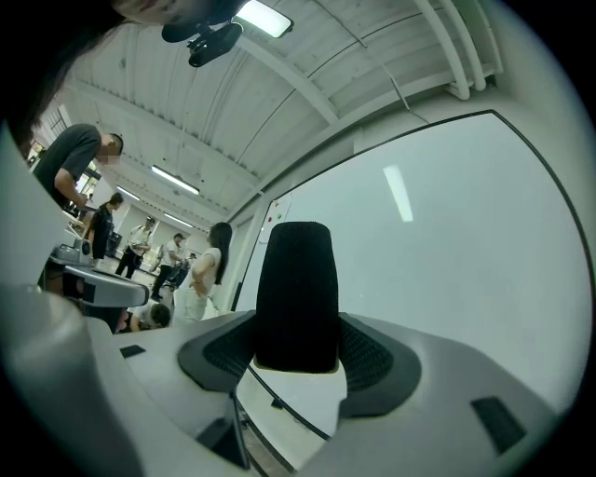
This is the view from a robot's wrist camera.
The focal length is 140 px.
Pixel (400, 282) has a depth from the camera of 237 millimetres.
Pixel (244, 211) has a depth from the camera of 3061 millimetres.
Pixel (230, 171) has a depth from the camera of 2061 millimetres.
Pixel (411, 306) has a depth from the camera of 205 millimetres.
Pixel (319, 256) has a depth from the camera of 104 millimetres.
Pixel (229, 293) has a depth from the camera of 1847 millimetres.
